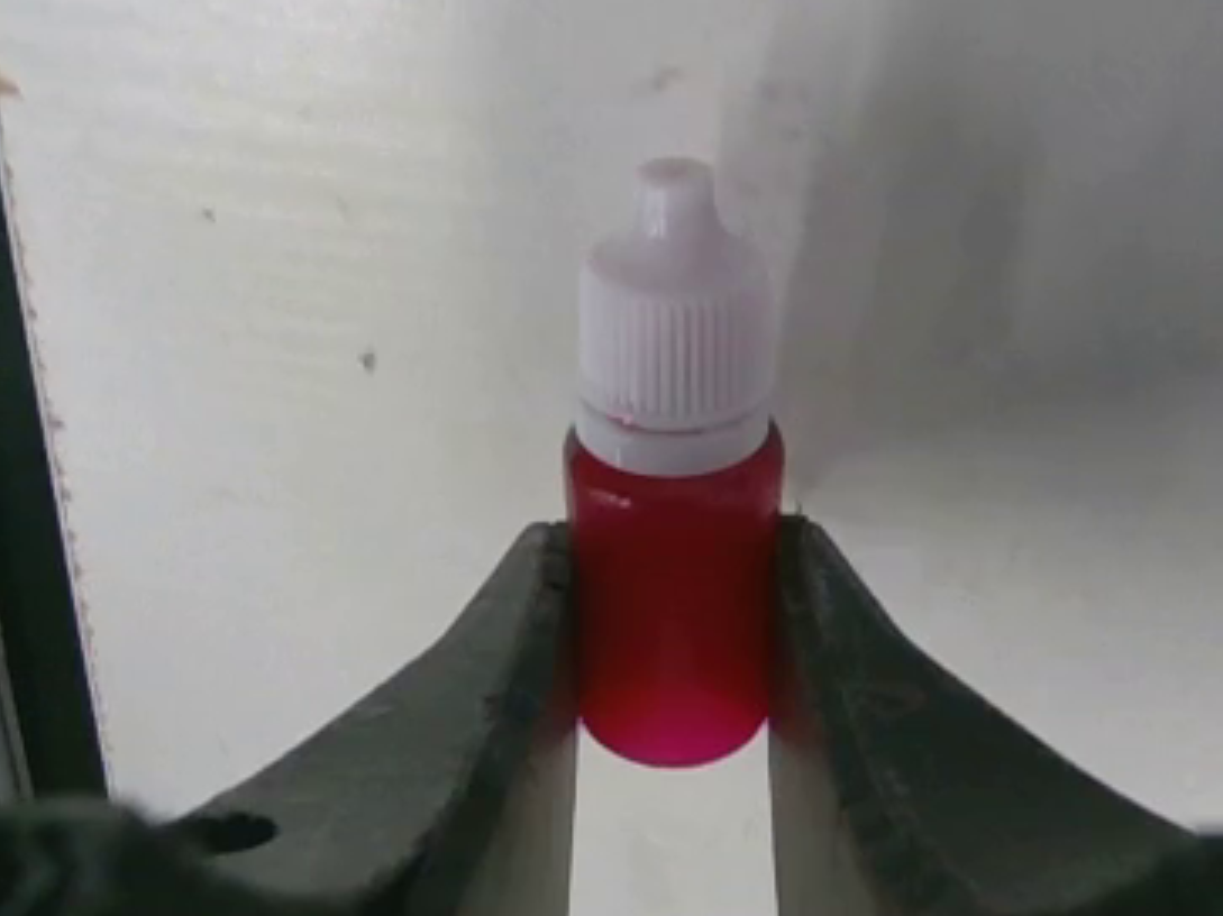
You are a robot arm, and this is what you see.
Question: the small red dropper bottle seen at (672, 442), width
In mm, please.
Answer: 19

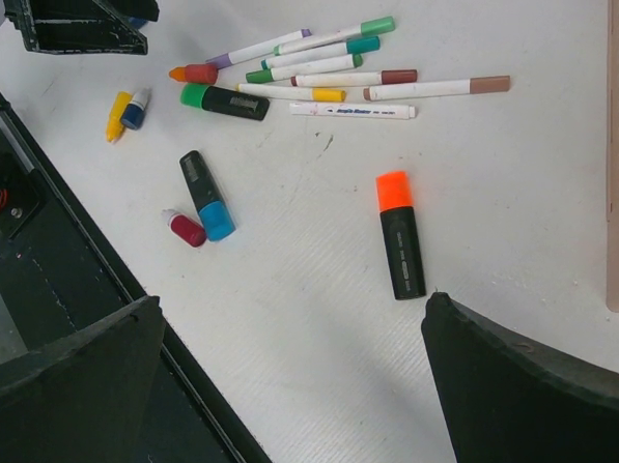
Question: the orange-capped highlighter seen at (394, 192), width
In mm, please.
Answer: 26

